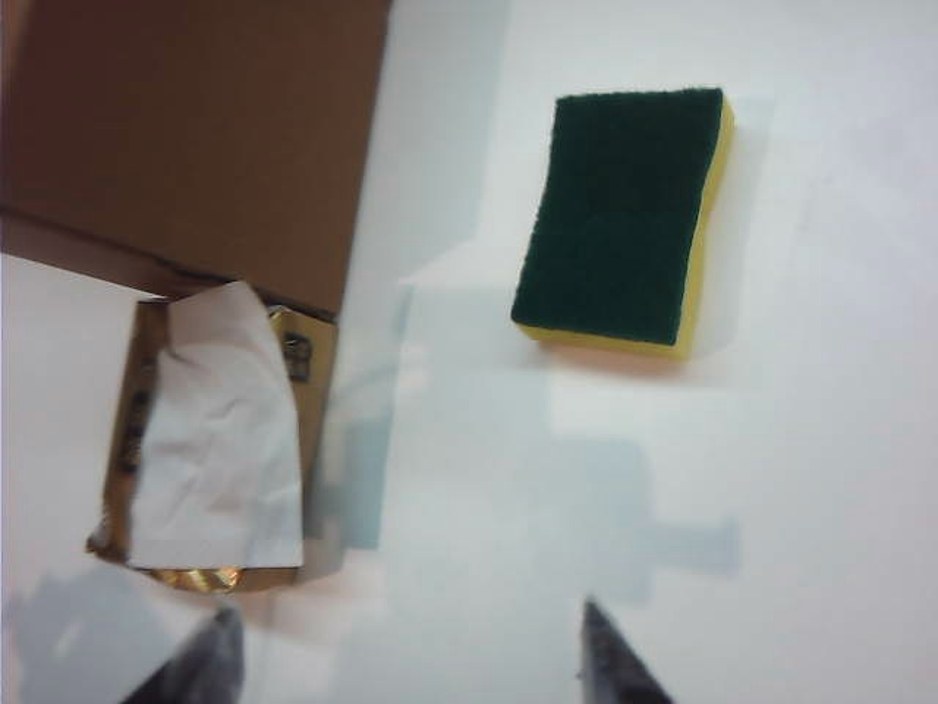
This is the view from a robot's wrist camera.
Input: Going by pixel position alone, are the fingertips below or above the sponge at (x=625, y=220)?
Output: The fingertips appear below the sponge at (x=625, y=220) in the photo.
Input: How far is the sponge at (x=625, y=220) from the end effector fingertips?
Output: My estimate: 8.0 in.
